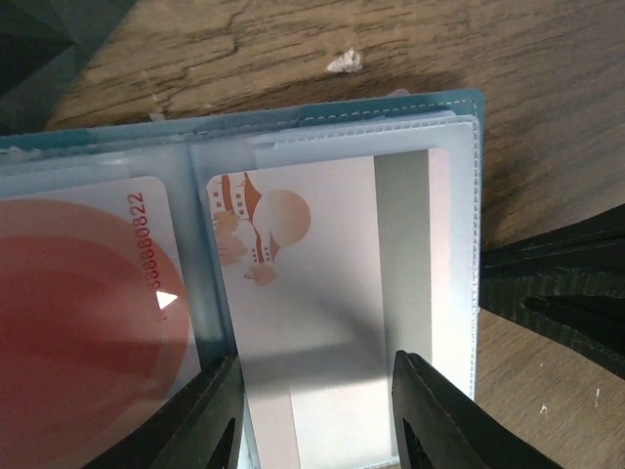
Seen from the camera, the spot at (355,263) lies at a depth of 0.089 meters.
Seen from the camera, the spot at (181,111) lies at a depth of 0.082 meters.
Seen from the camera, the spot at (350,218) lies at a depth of 0.086 meters.
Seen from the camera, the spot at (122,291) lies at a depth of 0.077 meters.
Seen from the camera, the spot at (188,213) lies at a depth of 0.079 meters.
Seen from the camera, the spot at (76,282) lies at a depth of 0.073 meters.
